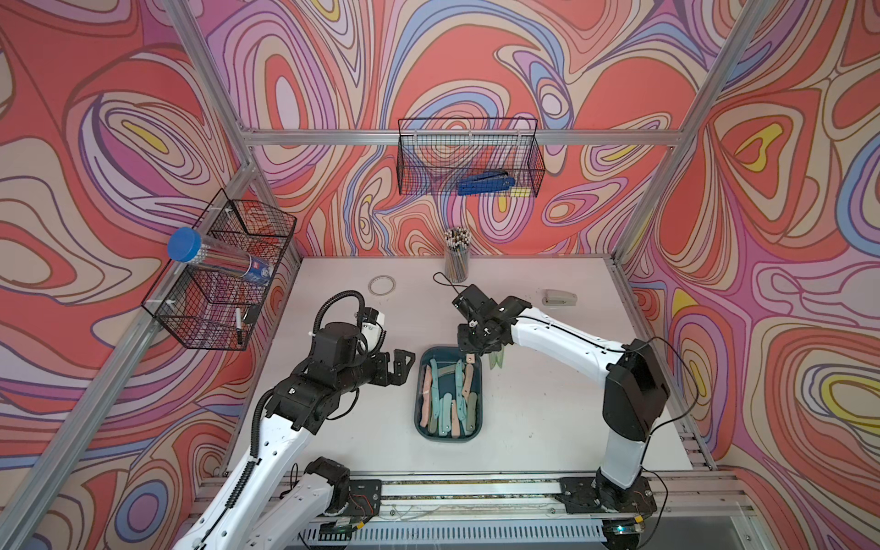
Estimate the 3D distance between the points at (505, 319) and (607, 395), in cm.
20.0
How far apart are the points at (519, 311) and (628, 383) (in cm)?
21.0
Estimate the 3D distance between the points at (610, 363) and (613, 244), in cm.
88.7
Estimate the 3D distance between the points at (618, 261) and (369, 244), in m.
0.933
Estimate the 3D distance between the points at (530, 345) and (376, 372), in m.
0.291
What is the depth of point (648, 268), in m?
1.100
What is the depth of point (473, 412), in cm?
85.5
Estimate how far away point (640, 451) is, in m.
0.553
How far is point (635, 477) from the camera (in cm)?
61.8
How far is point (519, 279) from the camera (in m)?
1.169
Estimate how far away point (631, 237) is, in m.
1.186
